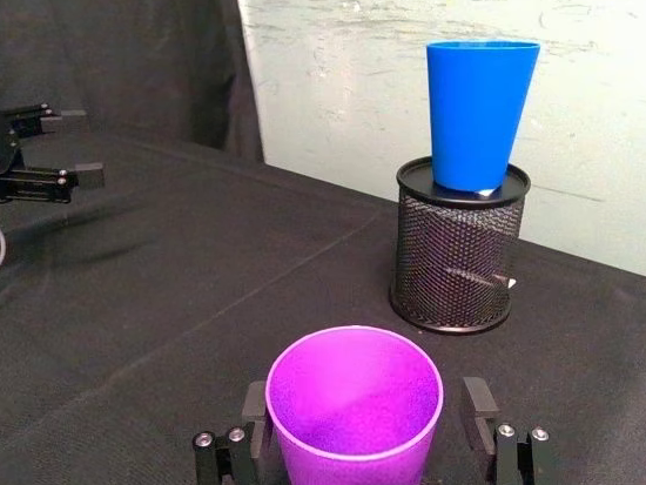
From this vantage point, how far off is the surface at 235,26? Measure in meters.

Around 0.954 meters

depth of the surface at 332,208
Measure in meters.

Around 0.499 meters

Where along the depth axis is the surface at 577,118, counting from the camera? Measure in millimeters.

Around 593 millimeters

